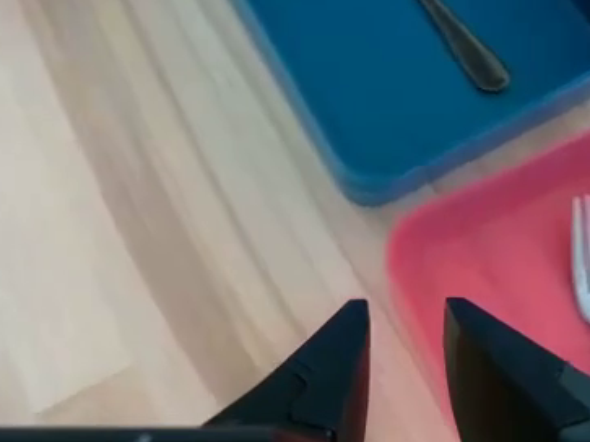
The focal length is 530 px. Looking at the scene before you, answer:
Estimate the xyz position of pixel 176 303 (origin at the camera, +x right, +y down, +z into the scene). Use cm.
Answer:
(-5.3, 3.8, 25.0)

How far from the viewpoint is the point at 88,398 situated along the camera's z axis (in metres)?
0.24

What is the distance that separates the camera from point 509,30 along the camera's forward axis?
0.28 meters

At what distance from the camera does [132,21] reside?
0.29 meters

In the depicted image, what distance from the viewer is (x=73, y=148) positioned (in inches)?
10.85

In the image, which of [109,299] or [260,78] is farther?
[260,78]

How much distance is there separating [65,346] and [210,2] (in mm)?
190

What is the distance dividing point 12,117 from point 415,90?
0.20 m

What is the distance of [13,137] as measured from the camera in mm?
279

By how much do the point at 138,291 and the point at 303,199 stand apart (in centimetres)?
8.7

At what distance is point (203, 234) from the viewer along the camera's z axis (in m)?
0.26

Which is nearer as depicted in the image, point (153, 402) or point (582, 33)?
point (153, 402)

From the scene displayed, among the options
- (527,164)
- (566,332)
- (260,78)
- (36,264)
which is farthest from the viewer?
(260,78)

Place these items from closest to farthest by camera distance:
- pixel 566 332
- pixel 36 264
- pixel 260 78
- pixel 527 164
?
pixel 527 164, pixel 566 332, pixel 36 264, pixel 260 78

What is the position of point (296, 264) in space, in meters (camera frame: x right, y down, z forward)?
(0.002, 0.020, 0.252)

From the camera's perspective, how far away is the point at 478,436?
3.21 inches

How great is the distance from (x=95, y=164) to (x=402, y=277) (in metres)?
0.16

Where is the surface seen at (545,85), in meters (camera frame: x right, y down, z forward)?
(0.133, -0.072, 0.265)

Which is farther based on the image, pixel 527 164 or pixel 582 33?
pixel 582 33

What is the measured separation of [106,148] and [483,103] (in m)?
0.19

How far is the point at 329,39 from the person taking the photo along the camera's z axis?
0.931 ft

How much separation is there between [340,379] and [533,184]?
20.4 cm

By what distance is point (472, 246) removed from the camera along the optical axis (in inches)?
9.74
